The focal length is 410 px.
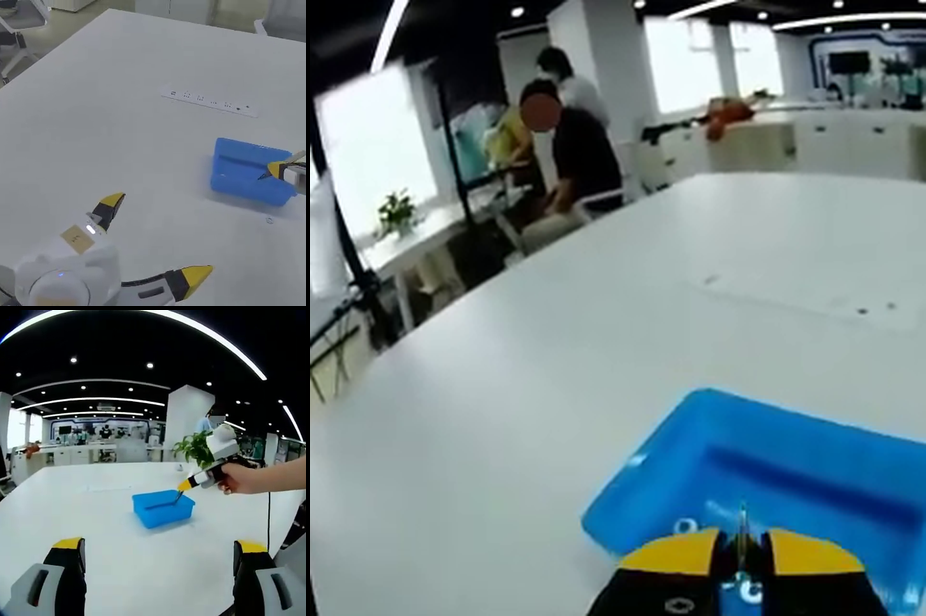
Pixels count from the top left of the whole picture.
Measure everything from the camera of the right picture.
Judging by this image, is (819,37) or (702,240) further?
(819,37)

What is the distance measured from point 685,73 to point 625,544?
594.7 centimetres

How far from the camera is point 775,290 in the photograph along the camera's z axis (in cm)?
43.6

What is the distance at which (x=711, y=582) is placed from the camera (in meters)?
0.068

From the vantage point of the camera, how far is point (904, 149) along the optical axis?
5.891 feet

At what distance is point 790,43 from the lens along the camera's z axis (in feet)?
15.918

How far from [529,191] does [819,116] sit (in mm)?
1851

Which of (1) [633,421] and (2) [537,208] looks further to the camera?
(2) [537,208]

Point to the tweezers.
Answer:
[740, 534]

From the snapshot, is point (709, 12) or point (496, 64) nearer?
point (496, 64)

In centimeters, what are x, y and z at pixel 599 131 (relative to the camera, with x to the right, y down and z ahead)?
(-14.7, -91.6, 199.9)

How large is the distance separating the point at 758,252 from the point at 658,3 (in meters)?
5.292

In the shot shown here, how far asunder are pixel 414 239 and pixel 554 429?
2146 mm

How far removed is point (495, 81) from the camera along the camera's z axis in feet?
4.829

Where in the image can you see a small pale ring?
[681, 524]

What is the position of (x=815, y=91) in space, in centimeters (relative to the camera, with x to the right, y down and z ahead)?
(275.9, -342.8, 503.9)

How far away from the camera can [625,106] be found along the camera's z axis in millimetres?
3769

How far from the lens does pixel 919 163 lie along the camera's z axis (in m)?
1.953

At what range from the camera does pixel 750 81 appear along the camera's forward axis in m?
5.130
